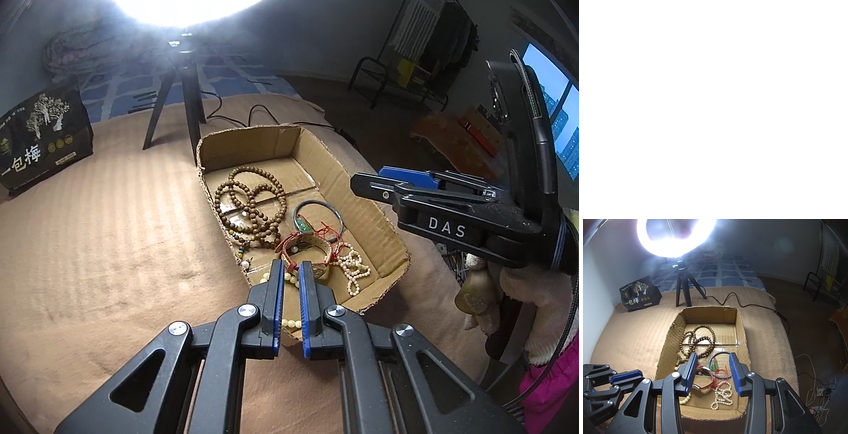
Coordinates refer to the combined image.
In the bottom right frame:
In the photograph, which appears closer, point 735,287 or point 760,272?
point 735,287

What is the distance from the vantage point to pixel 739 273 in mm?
625

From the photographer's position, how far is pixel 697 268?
753 mm

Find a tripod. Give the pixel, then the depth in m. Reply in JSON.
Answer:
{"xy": [686, 291], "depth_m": 0.301}

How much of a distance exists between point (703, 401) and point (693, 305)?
332 mm

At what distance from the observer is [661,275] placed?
0.776 metres

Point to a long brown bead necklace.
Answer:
[697, 341]

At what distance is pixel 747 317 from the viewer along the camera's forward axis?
1.073ft

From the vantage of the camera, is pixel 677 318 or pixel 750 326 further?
pixel 750 326

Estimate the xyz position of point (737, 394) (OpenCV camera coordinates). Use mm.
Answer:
(50, 139, 179)

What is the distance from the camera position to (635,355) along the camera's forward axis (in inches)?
10.37

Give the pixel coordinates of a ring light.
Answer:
[676, 248]

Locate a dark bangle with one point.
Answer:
[724, 354]

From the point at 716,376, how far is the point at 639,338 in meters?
0.307

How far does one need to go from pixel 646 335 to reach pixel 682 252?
0.304 m

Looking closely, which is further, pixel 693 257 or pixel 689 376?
pixel 693 257

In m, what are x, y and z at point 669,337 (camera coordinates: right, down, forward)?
(-0.107, 0.021, 0.231)

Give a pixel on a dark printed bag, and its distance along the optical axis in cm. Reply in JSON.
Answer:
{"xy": [639, 293], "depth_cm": 37.8}

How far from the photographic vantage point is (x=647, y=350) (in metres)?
0.272

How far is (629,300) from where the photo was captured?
0.381 meters

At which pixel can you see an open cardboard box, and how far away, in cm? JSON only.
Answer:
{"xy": [740, 334], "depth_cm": 23.3}

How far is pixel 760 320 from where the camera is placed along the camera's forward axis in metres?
0.314

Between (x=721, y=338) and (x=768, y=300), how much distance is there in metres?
0.297
